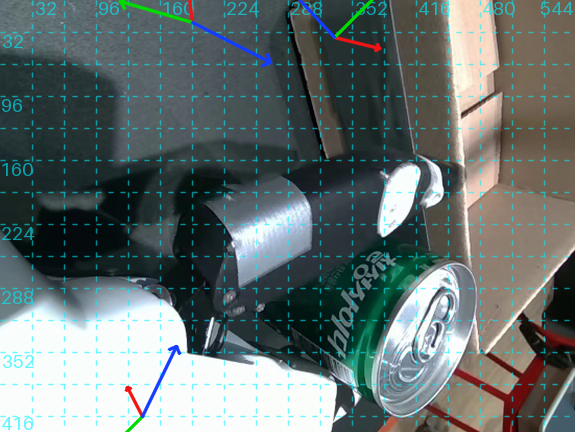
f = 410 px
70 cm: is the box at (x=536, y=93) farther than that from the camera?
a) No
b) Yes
a) No

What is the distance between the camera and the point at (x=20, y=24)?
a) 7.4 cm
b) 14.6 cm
b) 14.6 cm

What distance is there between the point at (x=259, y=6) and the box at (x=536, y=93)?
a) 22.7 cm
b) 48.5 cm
a) 22.7 cm

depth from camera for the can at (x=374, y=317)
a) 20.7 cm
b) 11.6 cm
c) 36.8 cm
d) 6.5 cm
b) 11.6 cm

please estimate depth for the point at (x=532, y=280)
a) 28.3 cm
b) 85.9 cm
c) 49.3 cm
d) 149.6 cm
a) 28.3 cm

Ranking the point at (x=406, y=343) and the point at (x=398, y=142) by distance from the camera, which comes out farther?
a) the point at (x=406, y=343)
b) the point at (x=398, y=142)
b) the point at (x=398, y=142)

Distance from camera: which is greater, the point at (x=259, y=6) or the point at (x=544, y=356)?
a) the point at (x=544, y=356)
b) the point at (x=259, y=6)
a) the point at (x=544, y=356)

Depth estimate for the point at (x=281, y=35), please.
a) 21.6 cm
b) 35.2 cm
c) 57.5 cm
a) 21.6 cm

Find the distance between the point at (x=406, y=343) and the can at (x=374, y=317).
1.5 cm

